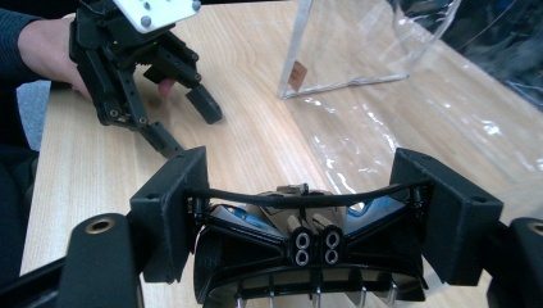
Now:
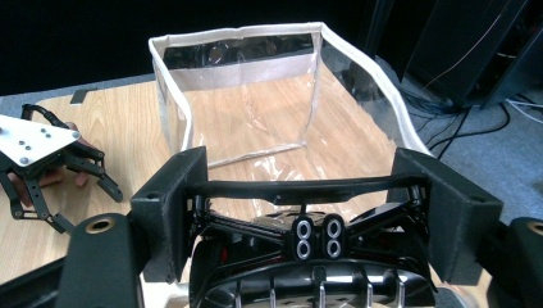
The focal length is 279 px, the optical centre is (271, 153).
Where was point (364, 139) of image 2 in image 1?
[466, 76]
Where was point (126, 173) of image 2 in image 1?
[211, 94]
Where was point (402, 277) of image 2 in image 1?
moved
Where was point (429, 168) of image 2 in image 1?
on the gripper
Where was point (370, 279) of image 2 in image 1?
moved
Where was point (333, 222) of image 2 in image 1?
on the gripper
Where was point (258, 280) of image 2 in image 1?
moved
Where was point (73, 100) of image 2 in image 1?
hidden
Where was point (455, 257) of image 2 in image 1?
on the gripper
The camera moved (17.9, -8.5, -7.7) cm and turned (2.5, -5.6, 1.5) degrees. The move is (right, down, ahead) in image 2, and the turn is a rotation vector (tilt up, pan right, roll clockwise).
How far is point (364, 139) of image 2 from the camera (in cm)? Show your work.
Same point in image 1: (466, 76)
Lens distortion: small
With the camera's turn undone = (466, 76) rotated by (-2.5, 5.6, -1.5) degrees = (505, 78)
Disparity in x = 505 - 364 = 141 px
Pixels from centre = 505 - 271 = 234 px
Depth = (focal length × move right - pixels from centre × move ahead) / disparity = (279 × 17.9 - 234 × (-7.7)) / 141 = (4994.1 - (-1801.8)) / 141 = 6795.9 / 141 = 48.2 cm
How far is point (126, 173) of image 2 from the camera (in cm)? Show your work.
Same point in image 1: (211, 94)
Lens distortion: small
With the camera's turn undone = (211, 94) rotated by (-2.5, 5.6, -1.5) degrees = (238, 109)
Disparity in x = 238 - 126 = 112 px
Pixels from centre = 238 - 271 = -33 px
Depth = (focal length × move right - pixels from centre × move ahead) / disparity = (279 × 17.9 - (-33) × (-7.7)) / 112 = (4994.1 - 254.1) / 112 = 4740 / 112 = 42.3 cm
